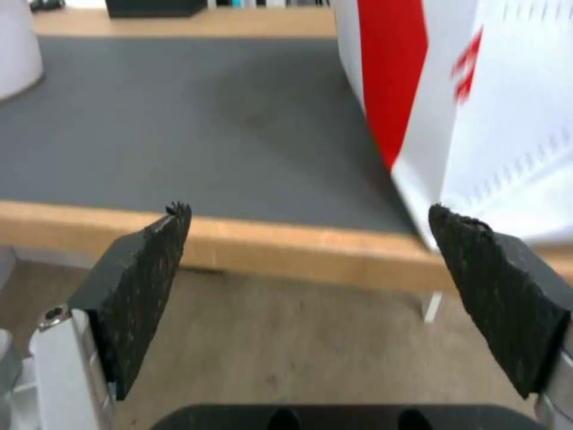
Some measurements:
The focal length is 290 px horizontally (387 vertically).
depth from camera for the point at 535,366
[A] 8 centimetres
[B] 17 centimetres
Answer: A
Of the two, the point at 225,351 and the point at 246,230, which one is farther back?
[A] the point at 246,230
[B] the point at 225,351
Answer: B
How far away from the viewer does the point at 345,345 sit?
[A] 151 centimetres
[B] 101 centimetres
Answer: B
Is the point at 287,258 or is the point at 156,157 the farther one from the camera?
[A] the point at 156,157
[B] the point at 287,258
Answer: A
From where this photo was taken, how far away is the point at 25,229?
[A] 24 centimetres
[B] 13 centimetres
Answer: A
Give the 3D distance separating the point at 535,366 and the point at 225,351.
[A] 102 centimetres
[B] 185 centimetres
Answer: A
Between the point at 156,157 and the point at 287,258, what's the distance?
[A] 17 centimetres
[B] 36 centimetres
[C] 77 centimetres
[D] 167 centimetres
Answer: A
